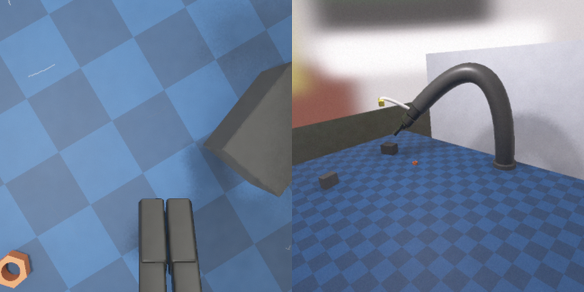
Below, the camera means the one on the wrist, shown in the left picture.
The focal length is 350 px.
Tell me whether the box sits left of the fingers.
No

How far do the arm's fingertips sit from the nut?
About 159 millimeters

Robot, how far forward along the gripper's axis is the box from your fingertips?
About 70 millimeters

